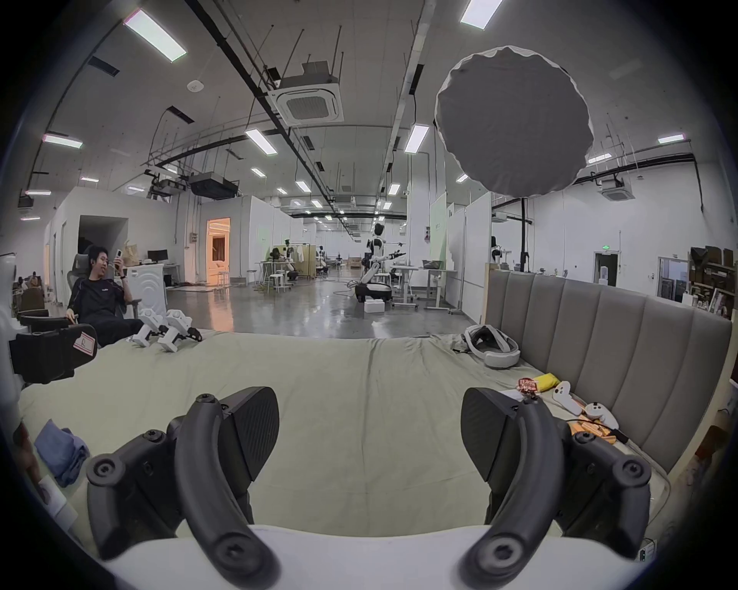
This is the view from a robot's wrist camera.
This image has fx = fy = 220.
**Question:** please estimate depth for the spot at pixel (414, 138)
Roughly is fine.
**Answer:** The spot at pixel (414, 138) sits about 369 centimeters away.

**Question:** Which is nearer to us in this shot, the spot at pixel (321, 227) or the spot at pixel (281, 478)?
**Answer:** I'd say the spot at pixel (281, 478).

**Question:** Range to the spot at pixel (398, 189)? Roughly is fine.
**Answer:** Estimated at 683 centimeters.

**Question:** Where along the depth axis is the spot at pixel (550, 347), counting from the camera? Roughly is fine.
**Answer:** Somewhere near 58 centimeters.

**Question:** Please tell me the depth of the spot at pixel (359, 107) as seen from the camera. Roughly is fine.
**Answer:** 433 centimeters or so.

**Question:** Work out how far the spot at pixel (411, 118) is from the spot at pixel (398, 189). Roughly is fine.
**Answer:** Approximately 255 centimeters.

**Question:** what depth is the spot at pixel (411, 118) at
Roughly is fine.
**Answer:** That's 455 centimeters.

